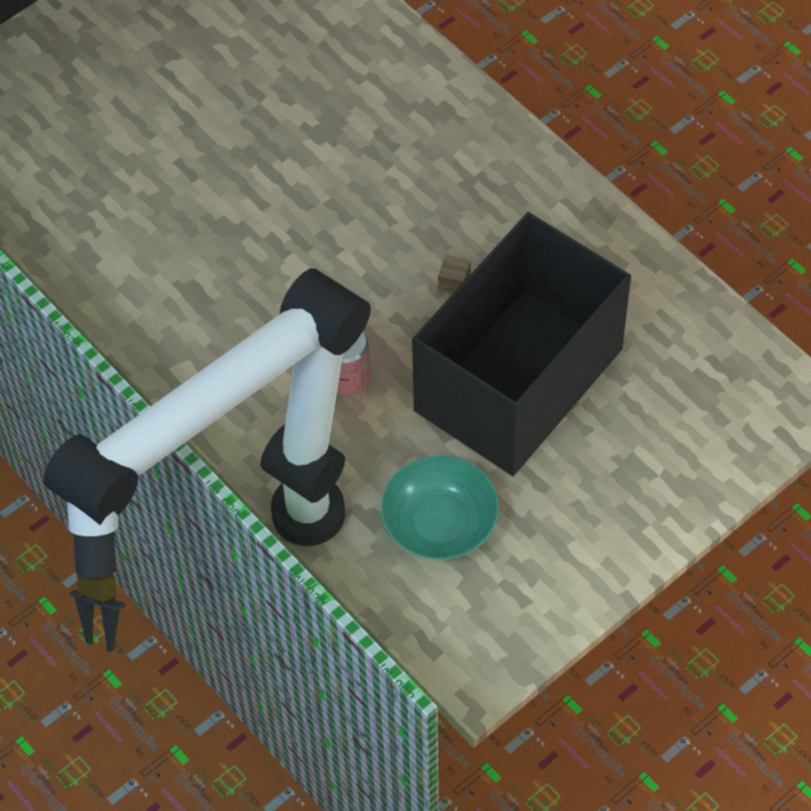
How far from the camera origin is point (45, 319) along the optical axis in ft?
11.865

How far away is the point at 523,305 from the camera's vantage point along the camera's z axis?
154.14 inches

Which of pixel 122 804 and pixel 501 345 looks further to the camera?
pixel 122 804

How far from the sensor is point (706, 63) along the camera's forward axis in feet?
16.437

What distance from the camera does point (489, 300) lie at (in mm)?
3811

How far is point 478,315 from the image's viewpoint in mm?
3810

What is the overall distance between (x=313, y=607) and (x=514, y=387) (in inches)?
24.79

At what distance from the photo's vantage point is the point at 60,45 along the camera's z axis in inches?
165.96

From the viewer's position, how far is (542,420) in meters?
3.718

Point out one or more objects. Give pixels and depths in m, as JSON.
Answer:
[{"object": "cube", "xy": [452, 273], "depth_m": 3.900}]

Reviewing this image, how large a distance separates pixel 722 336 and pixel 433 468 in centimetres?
54.2

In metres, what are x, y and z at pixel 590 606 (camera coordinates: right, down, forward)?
(0.285, 0.309, 3.637)

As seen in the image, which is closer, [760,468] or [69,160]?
[760,468]

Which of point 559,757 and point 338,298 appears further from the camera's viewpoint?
point 559,757

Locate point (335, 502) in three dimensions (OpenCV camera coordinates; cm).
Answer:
(-11.0, 15.2, 369.6)

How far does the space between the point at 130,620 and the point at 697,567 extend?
105.9 centimetres

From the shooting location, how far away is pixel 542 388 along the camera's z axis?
3624mm

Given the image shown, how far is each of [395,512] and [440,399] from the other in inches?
7.53
